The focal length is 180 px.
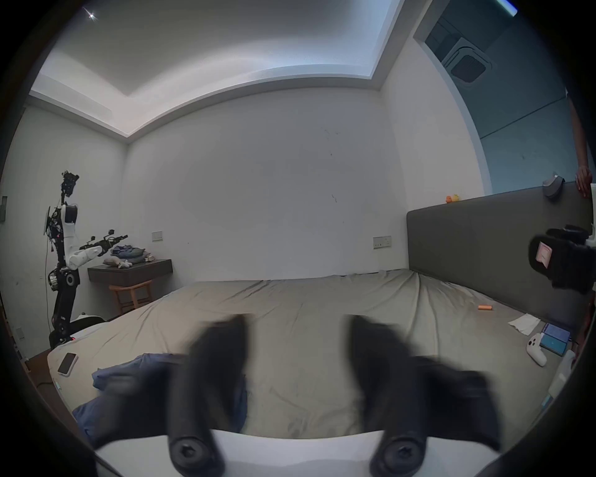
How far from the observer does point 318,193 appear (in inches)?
55.19

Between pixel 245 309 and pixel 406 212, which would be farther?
pixel 406 212

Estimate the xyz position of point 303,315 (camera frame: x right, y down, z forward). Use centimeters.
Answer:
(2.4, 35.9, 79.0)

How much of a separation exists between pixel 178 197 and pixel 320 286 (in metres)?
1.522

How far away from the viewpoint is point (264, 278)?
4.742 feet

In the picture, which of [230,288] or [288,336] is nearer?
[288,336]

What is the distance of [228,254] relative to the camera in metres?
1.446

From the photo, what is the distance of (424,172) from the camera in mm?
1056

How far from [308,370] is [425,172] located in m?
1.418

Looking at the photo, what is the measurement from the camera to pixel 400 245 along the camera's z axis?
1.389 m

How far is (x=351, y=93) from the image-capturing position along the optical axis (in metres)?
1.350

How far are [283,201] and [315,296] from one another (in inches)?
31.29

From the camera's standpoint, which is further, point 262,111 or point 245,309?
point 262,111

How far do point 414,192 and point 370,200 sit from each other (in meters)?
0.394

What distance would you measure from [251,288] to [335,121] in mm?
1597

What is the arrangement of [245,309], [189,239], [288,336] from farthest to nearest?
[189,239], [245,309], [288,336]

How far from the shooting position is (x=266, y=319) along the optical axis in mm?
768

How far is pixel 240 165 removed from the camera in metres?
1.410

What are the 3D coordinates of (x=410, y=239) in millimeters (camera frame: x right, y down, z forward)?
(941, 4, 1292)

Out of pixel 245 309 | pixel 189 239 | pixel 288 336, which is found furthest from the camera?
pixel 189 239

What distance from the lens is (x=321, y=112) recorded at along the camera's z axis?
1371 millimetres

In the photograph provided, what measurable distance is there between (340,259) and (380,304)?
0.661 m

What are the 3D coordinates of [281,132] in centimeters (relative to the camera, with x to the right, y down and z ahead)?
(-15.2, -95.7, 138.9)
